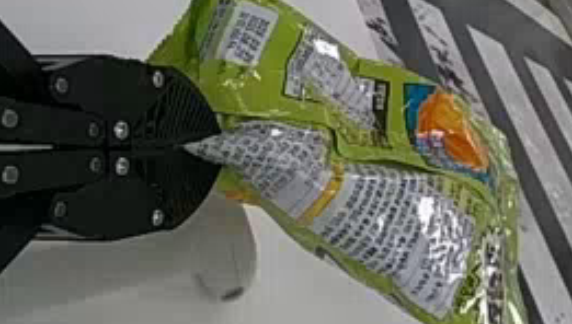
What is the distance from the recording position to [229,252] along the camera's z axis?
0.376 meters

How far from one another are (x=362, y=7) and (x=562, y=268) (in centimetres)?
177.0

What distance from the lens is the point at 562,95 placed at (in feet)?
13.375

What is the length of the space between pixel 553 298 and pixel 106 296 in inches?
95.29

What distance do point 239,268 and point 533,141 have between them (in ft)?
10.437

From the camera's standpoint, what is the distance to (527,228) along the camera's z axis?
2.373 m

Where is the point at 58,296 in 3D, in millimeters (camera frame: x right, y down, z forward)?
(-129, 78, 302)

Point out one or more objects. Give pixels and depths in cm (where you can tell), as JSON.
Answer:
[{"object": "green bag", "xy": [364, 158]}, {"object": "scanner", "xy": [222, 257], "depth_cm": 37.2}]

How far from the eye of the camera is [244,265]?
379 millimetres

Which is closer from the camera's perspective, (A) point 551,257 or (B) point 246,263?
(B) point 246,263

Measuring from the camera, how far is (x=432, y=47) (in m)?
2.717

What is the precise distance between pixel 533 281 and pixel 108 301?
2300mm

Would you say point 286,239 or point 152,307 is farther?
point 286,239

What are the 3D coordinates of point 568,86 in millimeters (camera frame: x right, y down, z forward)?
(2847, -763, 4391)

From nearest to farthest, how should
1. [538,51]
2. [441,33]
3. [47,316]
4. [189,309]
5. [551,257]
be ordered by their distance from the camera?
[47,316]
[189,309]
[551,257]
[441,33]
[538,51]

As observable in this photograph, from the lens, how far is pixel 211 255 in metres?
0.368

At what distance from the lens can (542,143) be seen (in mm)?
3134

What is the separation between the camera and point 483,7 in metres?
3.803
